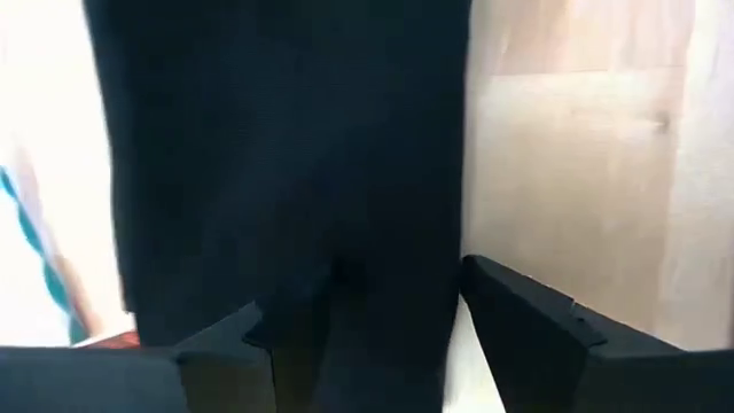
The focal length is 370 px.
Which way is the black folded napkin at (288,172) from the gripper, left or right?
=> Left.
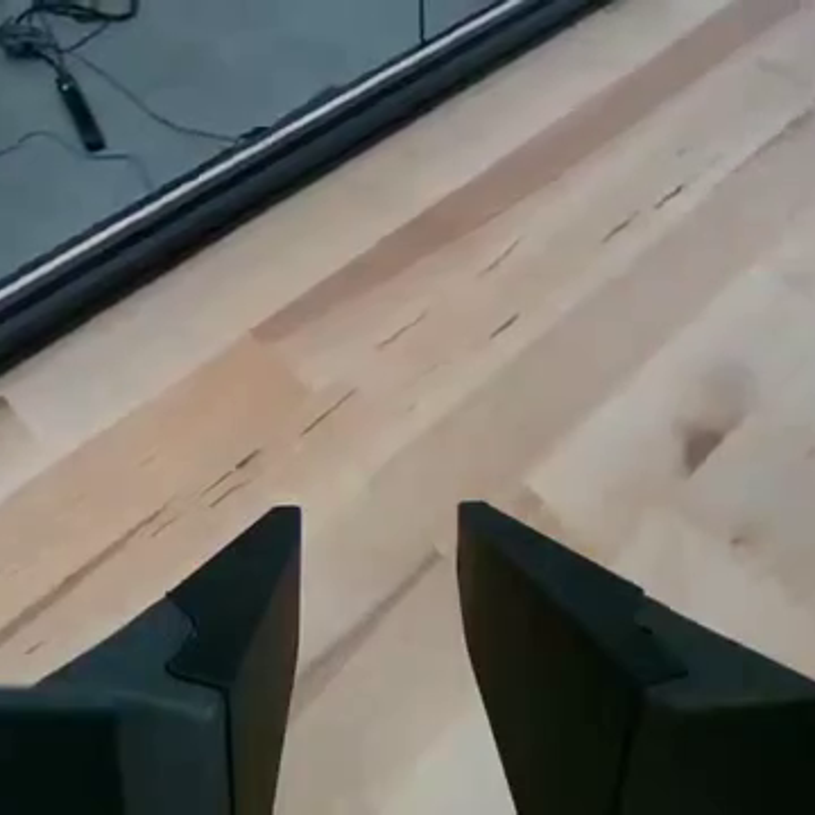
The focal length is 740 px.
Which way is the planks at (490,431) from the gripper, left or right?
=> Right.
